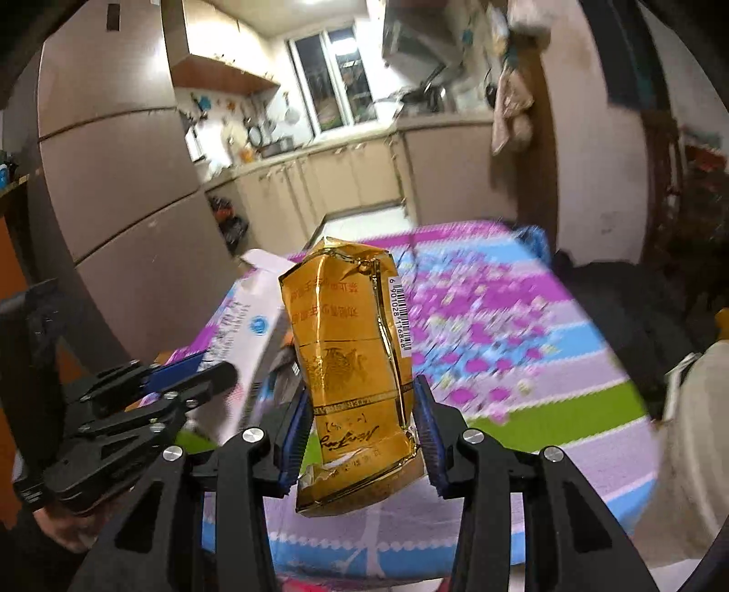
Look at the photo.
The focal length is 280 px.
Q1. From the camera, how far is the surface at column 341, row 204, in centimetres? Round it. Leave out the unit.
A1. 271

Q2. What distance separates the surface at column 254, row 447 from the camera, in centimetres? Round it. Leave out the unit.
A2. 7

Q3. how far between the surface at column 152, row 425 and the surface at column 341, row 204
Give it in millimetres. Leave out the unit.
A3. 2854

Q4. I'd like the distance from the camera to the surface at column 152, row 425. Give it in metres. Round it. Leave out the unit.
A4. 0.10

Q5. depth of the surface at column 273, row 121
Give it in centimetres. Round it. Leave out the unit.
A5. 246

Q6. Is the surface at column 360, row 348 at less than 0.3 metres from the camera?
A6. Yes

